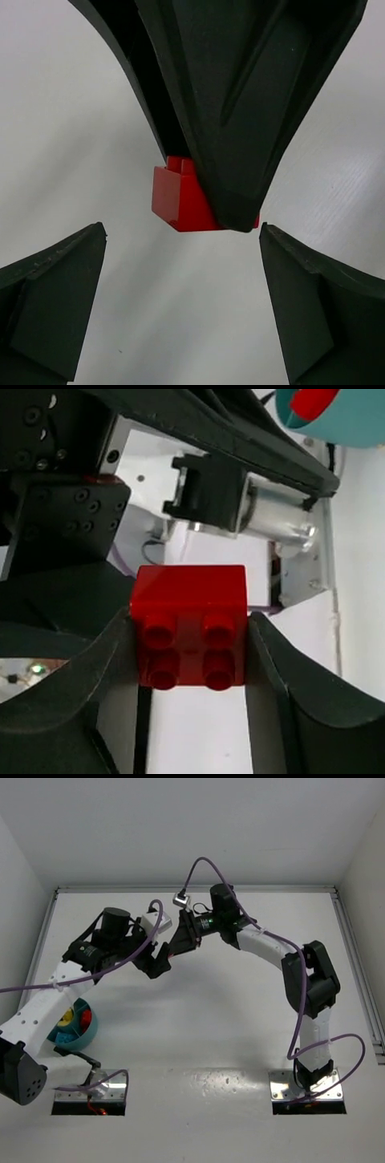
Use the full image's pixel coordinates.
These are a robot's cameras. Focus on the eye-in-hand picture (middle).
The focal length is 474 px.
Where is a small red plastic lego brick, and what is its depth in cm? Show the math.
Pixel: (189, 603)
Endpoints: (189, 566), (189, 685)
Size in pixels = 685 - 566 = 119 px
Real size ~ 3.4 cm
Distance = focal length * real size / size in pixels = 474 * 3.4 / 119 = 13.5 cm
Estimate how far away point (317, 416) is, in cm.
39.4
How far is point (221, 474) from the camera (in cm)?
47.3
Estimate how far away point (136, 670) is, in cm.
11.5
